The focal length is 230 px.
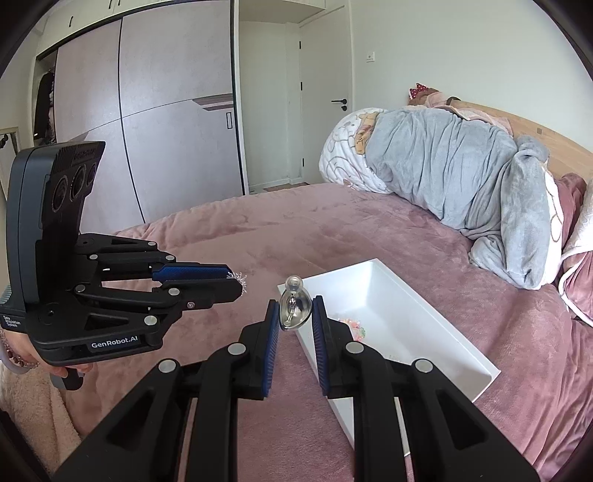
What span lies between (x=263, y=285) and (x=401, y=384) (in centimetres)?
43.3

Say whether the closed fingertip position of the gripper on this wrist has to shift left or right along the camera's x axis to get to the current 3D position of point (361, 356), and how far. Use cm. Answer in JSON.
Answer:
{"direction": "right", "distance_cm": 2.3}

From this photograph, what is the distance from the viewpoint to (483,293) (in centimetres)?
38.4

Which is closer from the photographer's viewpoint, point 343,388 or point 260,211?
point 343,388

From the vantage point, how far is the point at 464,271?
476 millimetres

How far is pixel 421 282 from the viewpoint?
0.460m

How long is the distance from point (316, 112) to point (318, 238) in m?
2.017

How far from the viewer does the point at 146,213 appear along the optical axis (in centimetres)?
155.4

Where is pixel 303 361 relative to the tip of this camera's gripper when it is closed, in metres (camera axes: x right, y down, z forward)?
(0.010, 0.143, 0.195)

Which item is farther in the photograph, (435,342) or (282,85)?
(282,85)

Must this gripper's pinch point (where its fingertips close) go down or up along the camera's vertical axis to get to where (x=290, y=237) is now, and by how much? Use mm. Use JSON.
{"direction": "up", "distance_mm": 62}

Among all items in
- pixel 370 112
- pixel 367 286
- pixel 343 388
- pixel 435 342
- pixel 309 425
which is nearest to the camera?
pixel 343 388

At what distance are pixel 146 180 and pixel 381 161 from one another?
1644 mm

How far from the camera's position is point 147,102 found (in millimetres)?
1160

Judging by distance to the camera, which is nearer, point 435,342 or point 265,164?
point 435,342

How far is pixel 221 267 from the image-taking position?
0.164 m

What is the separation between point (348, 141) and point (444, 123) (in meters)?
0.417

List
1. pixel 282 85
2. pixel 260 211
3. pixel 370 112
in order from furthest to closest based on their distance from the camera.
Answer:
pixel 282 85
pixel 370 112
pixel 260 211

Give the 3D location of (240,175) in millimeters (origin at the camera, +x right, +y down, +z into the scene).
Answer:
(-475, -605, 1844)

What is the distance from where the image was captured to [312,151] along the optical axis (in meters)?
2.408

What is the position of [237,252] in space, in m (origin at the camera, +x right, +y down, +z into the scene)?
(-0.150, 0.014, 0.569)

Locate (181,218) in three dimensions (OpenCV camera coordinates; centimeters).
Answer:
(-36.9, -8.9, 66.3)

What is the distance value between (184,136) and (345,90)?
1416 mm

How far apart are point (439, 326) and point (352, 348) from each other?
242 mm

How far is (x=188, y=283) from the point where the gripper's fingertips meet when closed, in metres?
0.070

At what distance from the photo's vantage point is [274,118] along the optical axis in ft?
7.365

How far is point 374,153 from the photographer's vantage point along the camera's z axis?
0.808 meters
